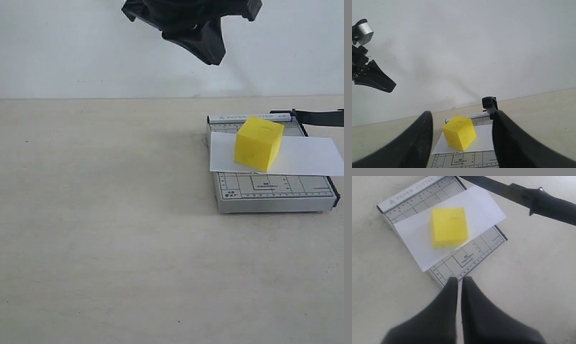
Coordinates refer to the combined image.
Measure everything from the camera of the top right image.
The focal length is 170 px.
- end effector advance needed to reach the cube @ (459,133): 10 inches
